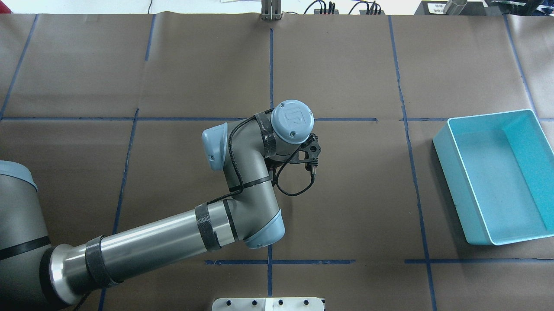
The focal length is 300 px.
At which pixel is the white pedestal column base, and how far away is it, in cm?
(294, 303), 71.0 cm
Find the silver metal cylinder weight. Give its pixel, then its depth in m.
(453, 7), 1.078 m
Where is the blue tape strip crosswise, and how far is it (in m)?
(1, 119), 0.890 m
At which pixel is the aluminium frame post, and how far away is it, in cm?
(270, 9), 98.8 cm
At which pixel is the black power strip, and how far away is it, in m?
(374, 10), 1.128 m
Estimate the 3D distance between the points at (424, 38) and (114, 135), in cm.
102.9
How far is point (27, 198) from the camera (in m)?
0.465
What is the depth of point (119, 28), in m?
1.020
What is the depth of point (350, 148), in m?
0.864
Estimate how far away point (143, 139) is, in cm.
87.1
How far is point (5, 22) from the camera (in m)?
1.024
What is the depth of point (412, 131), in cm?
89.0
